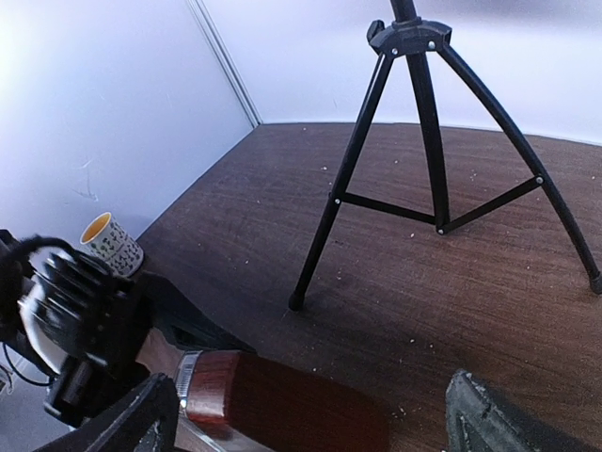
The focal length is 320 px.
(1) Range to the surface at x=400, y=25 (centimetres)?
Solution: 21.8 cm.
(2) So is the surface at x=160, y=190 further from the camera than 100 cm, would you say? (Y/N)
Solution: N.
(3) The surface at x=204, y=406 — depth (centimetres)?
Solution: 12.3 cm.
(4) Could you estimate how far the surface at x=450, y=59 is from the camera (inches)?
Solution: 8.5 in.
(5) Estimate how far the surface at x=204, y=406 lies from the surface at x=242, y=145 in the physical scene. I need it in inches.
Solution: 31.1 in.
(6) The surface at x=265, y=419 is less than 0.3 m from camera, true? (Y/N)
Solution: Y.
